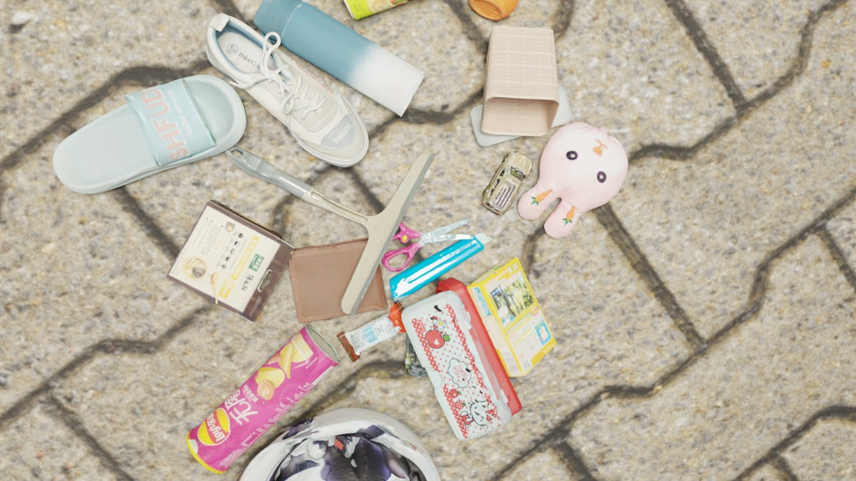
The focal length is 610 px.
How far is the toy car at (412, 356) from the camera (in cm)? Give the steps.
Edges: (406, 338), (426, 376)
Real size ≈ 6.0 cm
Size in pixels = √((426 − 406)² + (376 − 338)²) = 43 px
Depth = focal length × real size ÷ size in pixels = 610 × 6.0 ÷ 43 = 85.1 cm
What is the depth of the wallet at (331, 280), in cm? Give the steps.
Edges: (291, 287), (381, 271)
Real size ≈ 12.2 cm
Size in pixels = √((381 − 291)² + (287 − 271)²) = 91 px
Depth = focal length × real size ÷ size in pixels = 610 × 12.2 ÷ 91 = 81.8 cm
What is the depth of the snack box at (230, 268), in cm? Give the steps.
Edges: (188, 236), (277, 283)
Real size ≈ 12.9 cm
Size in pixels = √((277 − 188)² + (283 − 236)²) = 101 px
Depth = focal length × real size ÷ size in pixels = 610 × 12.9 ÷ 101 = 77.9 cm
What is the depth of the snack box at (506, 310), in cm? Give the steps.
Edges: (490, 269), (534, 365)
Real size ≈ 14.3 cm
Size in pixels = √((534 − 490)² + (365 − 269)²) = 106 px
Depth = focal length × real size ÷ size in pixels = 610 × 14.3 ÷ 106 = 82.3 cm
